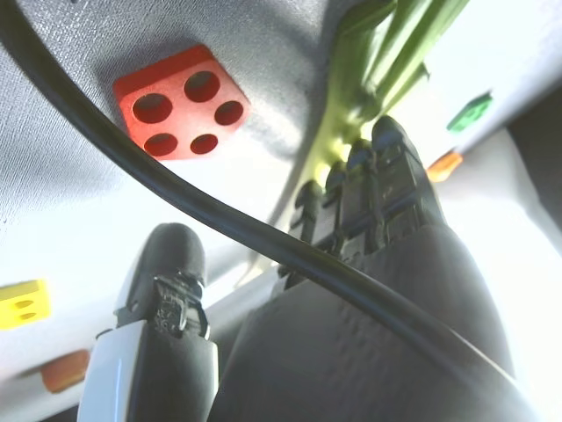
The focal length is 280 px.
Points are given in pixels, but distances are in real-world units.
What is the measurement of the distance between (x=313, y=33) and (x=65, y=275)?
7.54 inches

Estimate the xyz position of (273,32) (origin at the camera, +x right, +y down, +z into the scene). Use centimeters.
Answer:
(-0.9, -7.1, 10.7)

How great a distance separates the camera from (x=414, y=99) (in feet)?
0.685

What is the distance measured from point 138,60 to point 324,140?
0.099 metres

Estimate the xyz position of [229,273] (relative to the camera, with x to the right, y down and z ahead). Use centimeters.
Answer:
(-8.6, 7.0, 36.1)

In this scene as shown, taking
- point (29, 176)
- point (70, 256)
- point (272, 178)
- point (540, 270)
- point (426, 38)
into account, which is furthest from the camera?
point (540, 270)

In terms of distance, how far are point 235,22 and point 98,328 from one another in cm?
30.9

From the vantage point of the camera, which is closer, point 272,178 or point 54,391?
point 272,178

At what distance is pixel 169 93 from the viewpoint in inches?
3.84

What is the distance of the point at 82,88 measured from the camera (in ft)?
0.292

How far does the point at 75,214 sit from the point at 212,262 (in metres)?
0.167

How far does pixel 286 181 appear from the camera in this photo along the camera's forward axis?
8.61 inches

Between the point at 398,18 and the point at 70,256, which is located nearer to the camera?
the point at 398,18

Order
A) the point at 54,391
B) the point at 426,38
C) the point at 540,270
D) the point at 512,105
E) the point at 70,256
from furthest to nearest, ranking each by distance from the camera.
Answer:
1. the point at 540,270
2. the point at 512,105
3. the point at 54,391
4. the point at 70,256
5. the point at 426,38

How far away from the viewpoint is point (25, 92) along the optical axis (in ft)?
0.265

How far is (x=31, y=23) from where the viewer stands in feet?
0.227

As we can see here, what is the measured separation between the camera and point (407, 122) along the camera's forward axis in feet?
0.789

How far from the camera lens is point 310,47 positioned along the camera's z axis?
4.81 inches

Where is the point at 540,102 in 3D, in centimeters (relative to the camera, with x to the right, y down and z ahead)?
(39.0, -18.7, 44.7)

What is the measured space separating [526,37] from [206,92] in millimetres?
258

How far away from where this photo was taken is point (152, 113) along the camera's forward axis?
0.345 feet

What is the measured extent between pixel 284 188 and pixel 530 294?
0.510m

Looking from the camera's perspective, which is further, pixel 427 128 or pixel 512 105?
pixel 512 105
